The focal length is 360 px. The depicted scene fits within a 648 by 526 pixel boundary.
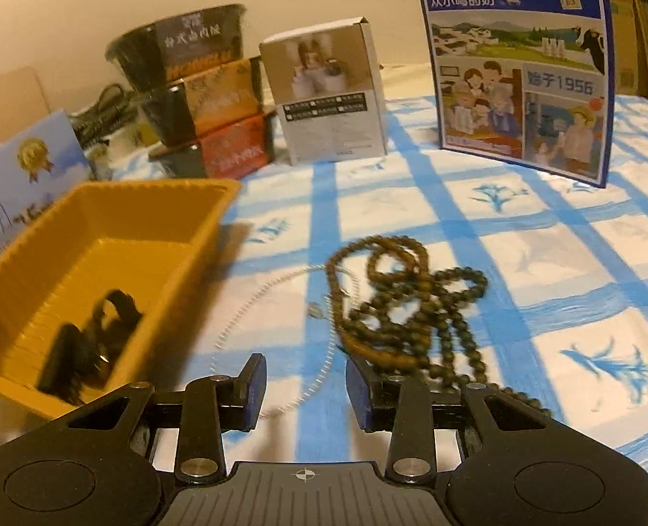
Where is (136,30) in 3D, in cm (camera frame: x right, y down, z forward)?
(-22.4, -29.0, 33.3)

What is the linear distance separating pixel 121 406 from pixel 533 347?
0.206 meters

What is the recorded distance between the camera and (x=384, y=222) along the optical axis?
32.7 centimetres

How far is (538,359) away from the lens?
0.176 meters

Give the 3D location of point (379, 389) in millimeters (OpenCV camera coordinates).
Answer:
(15, 34, 92)

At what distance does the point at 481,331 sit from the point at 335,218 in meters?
0.190

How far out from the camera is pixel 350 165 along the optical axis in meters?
0.450

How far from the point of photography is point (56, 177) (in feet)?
1.219

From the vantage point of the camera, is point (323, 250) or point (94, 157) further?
point (94, 157)

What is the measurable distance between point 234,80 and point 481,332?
0.434 m

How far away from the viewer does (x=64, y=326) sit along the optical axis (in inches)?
8.94

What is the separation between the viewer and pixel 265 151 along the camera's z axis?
523 millimetres

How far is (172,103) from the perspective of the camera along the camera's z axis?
1.332ft

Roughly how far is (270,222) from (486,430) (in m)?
0.333

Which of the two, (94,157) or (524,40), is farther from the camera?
(94,157)

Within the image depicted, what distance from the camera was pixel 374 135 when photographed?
448 mm

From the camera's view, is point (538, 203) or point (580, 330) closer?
point (580, 330)
